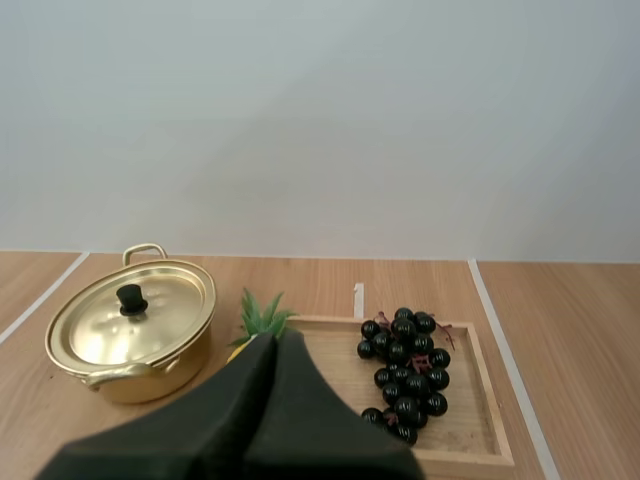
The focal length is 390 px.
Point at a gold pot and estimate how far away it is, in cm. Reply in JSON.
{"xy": [132, 335], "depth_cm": 37.6}
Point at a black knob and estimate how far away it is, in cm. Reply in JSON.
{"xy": [130, 294], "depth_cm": 39.1}
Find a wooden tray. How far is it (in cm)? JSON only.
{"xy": [461, 444], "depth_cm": 33.9}
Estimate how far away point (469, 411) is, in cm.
36.5
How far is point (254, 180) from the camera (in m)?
0.533
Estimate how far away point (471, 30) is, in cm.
40.6
